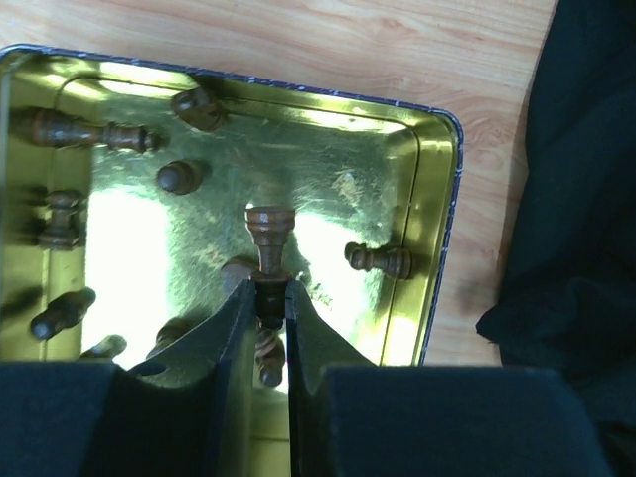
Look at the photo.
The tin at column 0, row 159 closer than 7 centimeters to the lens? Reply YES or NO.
NO

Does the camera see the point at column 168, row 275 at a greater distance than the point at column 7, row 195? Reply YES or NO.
YES

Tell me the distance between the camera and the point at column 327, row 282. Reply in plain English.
The camera is 21.5 centimeters from the point at column 327, row 282.

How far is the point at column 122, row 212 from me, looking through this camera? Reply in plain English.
The depth is 19.9 centimeters.

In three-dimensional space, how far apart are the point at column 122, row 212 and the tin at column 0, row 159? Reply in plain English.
Looks like 6.0 centimeters.

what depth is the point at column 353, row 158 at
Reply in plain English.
Maybe 20.6 centimeters.

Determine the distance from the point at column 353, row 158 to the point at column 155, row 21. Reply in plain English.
~11.0 centimeters

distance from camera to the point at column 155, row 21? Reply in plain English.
18.8 centimeters from the camera.

